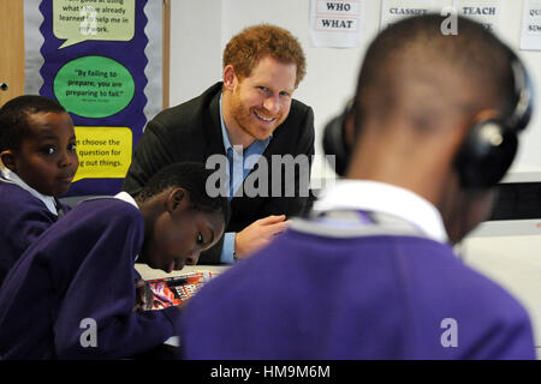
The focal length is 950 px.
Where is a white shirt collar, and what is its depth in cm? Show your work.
Position in the image: (385, 204)
Endpoints: (325, 190), (443, 221)
Size in pixels = √((443 − 325)² + (221 − 190)²) = 122 px
True size ≈ 12.3 cm
Depth = focal length × true size ÷ size in pixels = 950 × 12.3 ÷ 122 = 95.8 cm
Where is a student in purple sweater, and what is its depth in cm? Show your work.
Position in the image: (390, 221)
Endpoints: (298, 358), (505, 48)
Size in pixels = √((505 − 298)² + (358 − 48)²) = 373 px
True size ≈ 37.3 cm
Depth = focal length × true size ÷ size in pixels = 950 × 37.3 ÷ 373 = 95.0 cm
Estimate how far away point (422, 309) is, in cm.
89.1
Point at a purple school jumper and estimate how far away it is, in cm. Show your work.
Position in the image: (354, 303)
Endpoints: (190, 303), (522, 307)
Size in pixels = √((522 − 190)² + (307 − 303)²) = 332 px
True size ≈ 32.0 cm
Depth = focal length × true size ÷ size in pixels = 950 × 32.0 ÷ 332 = 91.6 cm
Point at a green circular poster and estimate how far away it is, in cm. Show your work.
Position in the image: (94, 87)
Endpoints: (53, 84), (134, 89)
Size in pixels = √((134 − 53)² + (89 − 84)²) = 81 px
True size ≈ 31.4 cm
Depth = focal length × true size ÷ size in pixels = 950 × 31.4 ÷ 81 = 368.3 cm
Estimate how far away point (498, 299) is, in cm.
90.7
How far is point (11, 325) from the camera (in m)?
1.802
